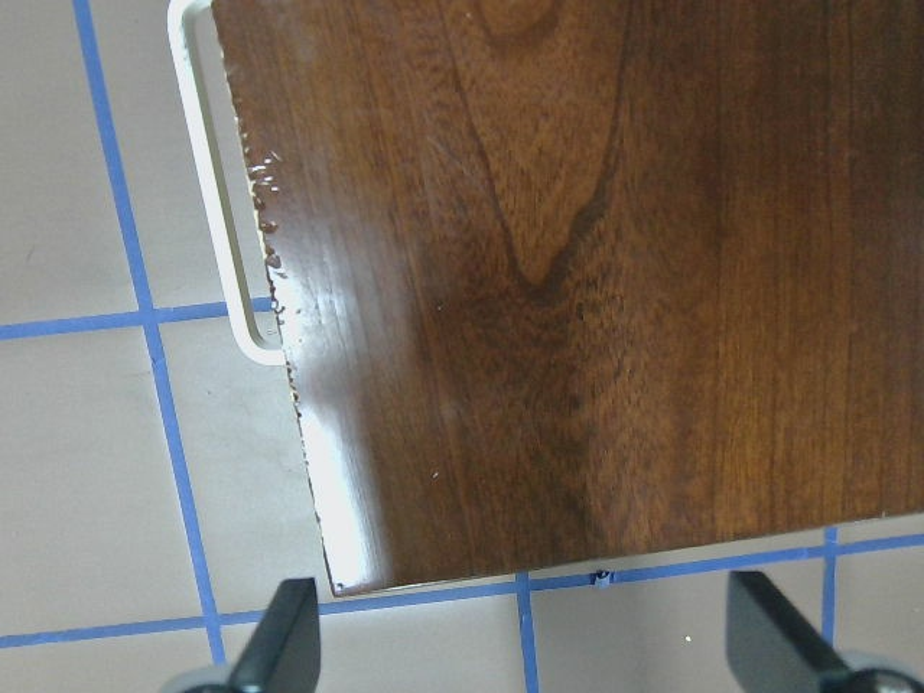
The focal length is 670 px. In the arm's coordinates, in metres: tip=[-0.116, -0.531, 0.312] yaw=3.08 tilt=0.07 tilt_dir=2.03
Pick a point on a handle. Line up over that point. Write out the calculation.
Handle: at (233, 275)
Going straight down, the gripper lands at: (489, 446)
Gap right in the image ≈ -0.112 m
Gap up in the image ≈ 0.067 m
Image right, in the arm's axes = (cos(yaw), sin(yaw)) = (cos(3.08), sin(3.08)) = (-0.998, 0.062)
Image up, in the arm's axes = (-sin(yaw), cos(yaw)) = (-0.062, -0.998)
Move = gap right × image right + gap up × image up = -0.112 × (-0.998, 0.062) + 0.067 × (-0.062, -0.998) = (0.108, -0.074) m
New position = tip + move = (-0.116, -0.531) + (0.108, -0.074) = (-0.008, -0.605) m
Distance to move = √(0.108² + (-0.074)²) = 0.131 m
Lined up to begin with (within 0.02 m)? 0.131 ≥ 0.02, so no
